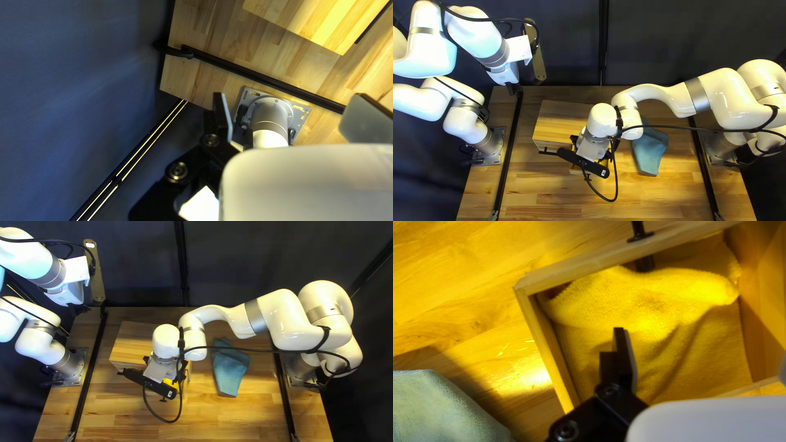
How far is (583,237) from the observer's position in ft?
0.958

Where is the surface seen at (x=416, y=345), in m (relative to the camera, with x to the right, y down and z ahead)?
(-0.189, 0.015, 0.303)

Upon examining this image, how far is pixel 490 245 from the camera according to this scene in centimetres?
28.1

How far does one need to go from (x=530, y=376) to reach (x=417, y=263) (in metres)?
0.166

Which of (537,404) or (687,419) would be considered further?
(537,404)

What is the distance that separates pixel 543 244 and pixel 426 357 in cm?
18.0

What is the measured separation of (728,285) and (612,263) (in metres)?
0.119

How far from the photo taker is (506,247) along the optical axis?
0.284 metres

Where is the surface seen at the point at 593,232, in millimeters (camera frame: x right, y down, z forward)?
(4, -101, 292)

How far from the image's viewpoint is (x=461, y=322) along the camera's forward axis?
30.2 cm

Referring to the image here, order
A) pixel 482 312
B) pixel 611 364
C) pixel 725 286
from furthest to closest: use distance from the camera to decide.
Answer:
pixel 482 312
pixel 725 286
pixel 611 364

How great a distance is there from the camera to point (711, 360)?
9.93 inches

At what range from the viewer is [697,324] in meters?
0.240

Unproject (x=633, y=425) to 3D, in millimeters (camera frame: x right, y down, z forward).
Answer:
(12, 25, 74)

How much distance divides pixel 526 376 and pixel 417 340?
4.88 inches

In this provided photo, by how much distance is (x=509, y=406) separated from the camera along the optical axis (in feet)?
1.135

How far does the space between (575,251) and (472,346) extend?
0.156 meters

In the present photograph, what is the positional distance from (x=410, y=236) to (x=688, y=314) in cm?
26.6

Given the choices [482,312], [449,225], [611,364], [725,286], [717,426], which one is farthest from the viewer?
[482,312]

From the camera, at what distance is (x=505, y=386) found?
33.6 cm

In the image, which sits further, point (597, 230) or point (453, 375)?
point (453, 375)

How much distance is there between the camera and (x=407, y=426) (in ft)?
1.049

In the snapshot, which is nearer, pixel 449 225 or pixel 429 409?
pixel 449 225
